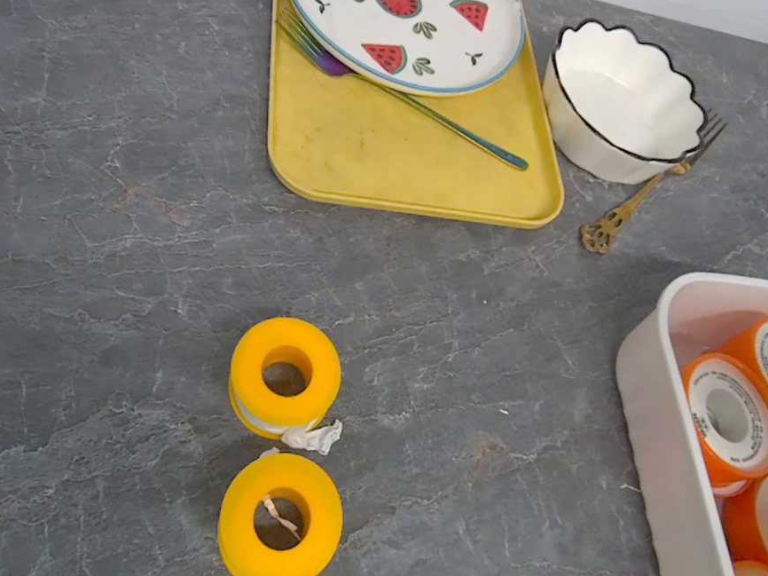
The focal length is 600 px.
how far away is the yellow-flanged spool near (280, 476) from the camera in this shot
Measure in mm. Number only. 291
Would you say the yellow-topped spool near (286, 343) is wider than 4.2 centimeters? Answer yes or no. Yes
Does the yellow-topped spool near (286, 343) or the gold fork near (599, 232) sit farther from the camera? gold fork
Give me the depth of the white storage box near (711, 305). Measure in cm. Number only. 39.9
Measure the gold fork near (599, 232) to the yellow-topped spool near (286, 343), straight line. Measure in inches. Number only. 10.5
